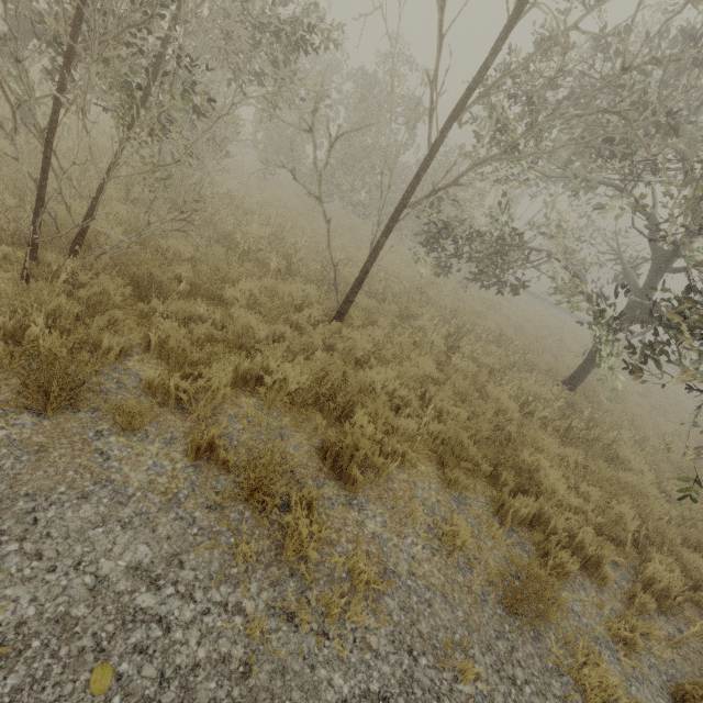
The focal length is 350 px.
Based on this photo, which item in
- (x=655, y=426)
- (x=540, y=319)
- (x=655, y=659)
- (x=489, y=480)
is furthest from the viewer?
(x=540, y=319)

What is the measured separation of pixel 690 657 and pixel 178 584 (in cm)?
571

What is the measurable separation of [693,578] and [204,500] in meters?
6.86

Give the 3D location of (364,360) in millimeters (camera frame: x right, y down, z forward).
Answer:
(242, 179, 6742)

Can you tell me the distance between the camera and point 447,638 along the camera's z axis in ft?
9.77

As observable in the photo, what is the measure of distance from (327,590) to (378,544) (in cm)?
84

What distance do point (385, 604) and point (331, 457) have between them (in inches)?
55.8

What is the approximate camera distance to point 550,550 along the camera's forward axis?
4.16 metres

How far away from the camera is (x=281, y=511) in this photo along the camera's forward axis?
326 cm

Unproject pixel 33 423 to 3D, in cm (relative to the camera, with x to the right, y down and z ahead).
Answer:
(-263, 59, 290)

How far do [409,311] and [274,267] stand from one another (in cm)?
384

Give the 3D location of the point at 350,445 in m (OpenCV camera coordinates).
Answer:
(-0.01, 1.00, 3.72)

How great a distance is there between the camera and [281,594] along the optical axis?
8.80 feet

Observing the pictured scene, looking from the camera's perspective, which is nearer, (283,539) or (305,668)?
(305,668)

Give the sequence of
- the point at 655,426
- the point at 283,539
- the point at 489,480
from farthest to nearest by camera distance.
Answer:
the point at 655,426 → the point at 489,480 → the point at 283,539

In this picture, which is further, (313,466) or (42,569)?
(313,466)

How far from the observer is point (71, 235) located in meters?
5.41

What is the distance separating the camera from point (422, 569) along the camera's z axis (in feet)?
11.2

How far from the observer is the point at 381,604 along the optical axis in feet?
9.72

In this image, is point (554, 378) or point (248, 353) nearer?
point (248, 353)

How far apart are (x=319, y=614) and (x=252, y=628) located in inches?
20.5

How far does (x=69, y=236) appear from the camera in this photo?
516cm

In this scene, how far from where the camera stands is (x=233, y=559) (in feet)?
8.96
